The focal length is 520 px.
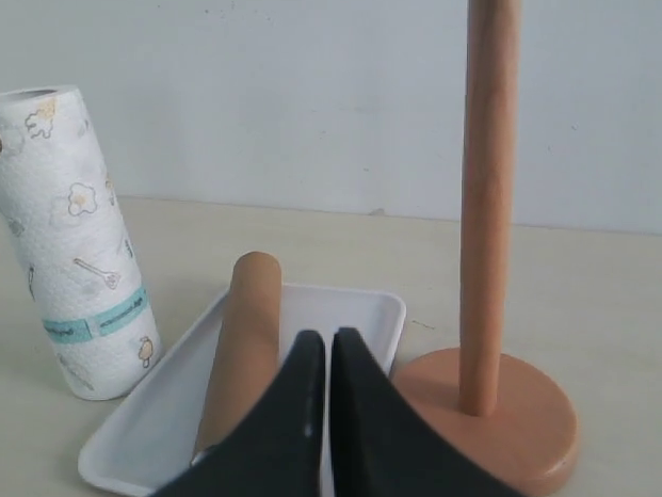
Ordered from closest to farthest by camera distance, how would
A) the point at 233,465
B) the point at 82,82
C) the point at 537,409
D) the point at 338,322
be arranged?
the point at 233,465 → the point at 537,409 → the point at 338,322 → the point at 82,82

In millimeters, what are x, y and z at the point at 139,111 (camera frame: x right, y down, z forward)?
(-296, -212, 808)

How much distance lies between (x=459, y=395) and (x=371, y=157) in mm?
401

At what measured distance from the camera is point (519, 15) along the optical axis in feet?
0.805

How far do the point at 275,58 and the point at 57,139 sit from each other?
15.21 inches

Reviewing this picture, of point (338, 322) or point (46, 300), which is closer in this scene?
point (46, 300)

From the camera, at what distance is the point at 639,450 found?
0.353 metres

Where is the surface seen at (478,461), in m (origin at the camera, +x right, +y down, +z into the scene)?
(0.091, 0.132, 0.335)

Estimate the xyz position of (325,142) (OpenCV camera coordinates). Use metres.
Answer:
(-0.007, -0.146, 0.719)

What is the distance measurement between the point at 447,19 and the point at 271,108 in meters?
0.260

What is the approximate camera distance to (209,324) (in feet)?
1.746

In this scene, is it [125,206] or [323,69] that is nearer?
[323,69]

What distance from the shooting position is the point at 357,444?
0.074 m

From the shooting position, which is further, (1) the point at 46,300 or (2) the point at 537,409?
(1) the point at 46,300

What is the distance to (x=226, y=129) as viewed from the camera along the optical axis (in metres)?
0.766

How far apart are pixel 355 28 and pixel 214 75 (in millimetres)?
217

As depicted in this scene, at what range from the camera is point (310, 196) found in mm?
771

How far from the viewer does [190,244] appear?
0.724 m

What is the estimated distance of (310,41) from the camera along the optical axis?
2.153 ft

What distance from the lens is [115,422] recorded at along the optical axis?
1.346 ft

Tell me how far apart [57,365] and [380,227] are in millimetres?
416

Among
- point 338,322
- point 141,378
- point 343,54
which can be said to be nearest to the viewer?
point 141,378

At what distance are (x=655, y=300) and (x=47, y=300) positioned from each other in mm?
532
